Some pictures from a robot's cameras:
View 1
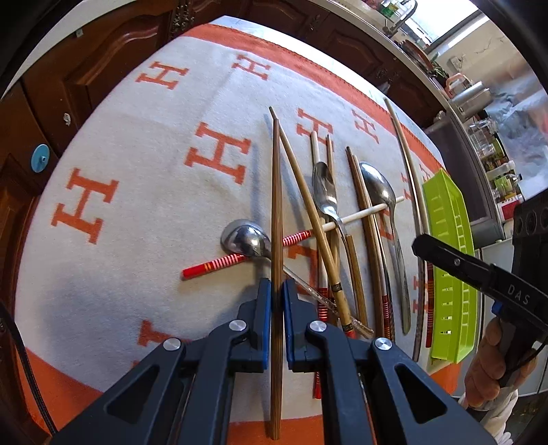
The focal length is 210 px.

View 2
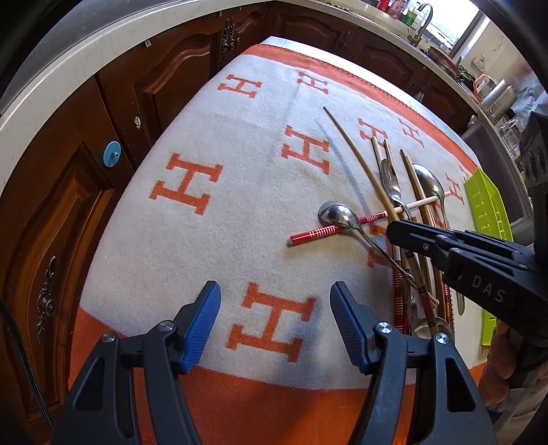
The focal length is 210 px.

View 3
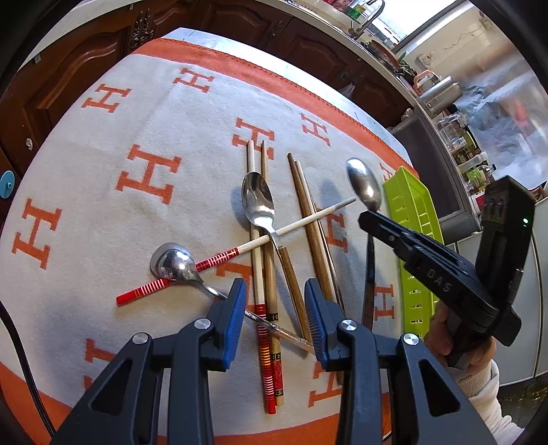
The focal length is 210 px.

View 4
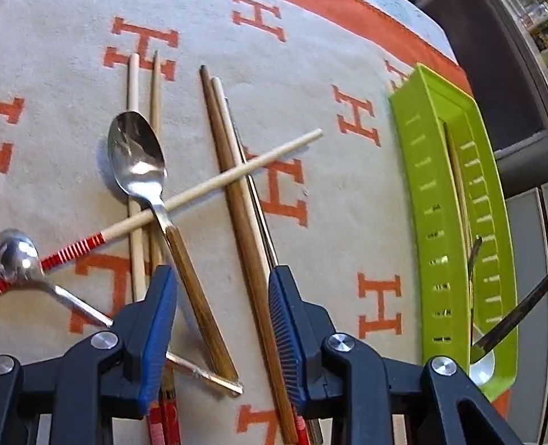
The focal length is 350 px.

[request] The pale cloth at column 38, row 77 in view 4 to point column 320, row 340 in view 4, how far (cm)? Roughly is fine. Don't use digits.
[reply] Nineteen centimetres.
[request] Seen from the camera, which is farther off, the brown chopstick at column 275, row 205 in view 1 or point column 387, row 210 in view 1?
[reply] Point column 387, row 210 in view 1.
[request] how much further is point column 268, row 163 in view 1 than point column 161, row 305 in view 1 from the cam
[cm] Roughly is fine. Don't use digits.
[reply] Six centimetres.
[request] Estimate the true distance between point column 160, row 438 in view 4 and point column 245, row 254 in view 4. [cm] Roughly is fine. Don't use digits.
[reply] Eleven centimetres.
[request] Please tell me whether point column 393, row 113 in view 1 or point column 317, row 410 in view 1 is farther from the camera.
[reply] Point column 393, row 113 in view 1.
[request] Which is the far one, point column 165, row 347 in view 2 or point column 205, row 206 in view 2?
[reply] Point column 205, row 206 in view 2.
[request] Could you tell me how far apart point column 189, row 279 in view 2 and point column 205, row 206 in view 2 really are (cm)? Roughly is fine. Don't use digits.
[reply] Five centimetres.
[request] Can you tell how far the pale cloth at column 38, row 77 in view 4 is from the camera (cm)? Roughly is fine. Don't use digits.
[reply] Fifteen centimetres.
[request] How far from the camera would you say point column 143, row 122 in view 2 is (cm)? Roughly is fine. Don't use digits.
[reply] Twenty-five centimetres.
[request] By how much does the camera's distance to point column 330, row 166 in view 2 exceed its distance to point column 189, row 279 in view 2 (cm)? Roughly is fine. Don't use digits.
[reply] Six centimetres.
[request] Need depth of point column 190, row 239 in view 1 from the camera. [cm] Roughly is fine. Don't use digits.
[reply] Twelve centimetres.
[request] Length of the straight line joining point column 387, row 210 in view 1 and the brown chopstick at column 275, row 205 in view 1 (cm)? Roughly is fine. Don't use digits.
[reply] Fifteen centimetres.
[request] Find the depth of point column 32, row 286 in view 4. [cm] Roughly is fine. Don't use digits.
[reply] Thirteen centimetres.
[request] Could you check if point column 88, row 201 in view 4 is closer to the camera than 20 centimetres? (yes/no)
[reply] Yes.
